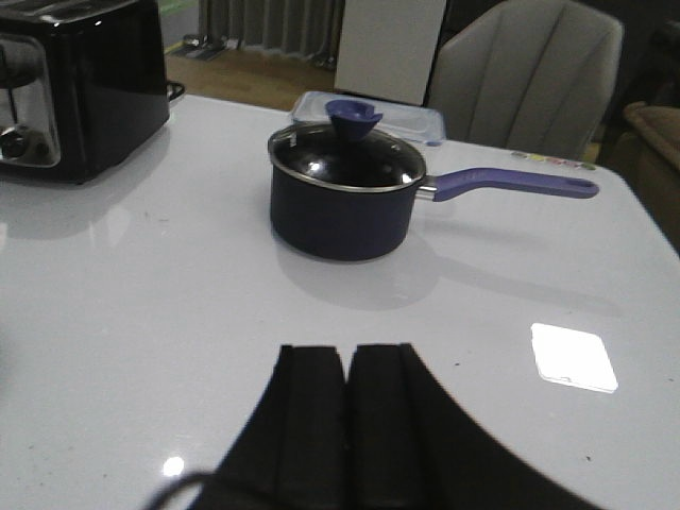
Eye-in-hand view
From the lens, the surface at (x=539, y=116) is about 151.7 cm away.
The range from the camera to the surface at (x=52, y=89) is 53.8 cm.
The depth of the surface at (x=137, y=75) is 67.0 cm.
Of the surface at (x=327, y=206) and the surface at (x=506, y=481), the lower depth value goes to the surface at (x=506, y=481).
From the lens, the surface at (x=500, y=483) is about 7.2 cm away.
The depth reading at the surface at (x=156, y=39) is 71.1 cm.
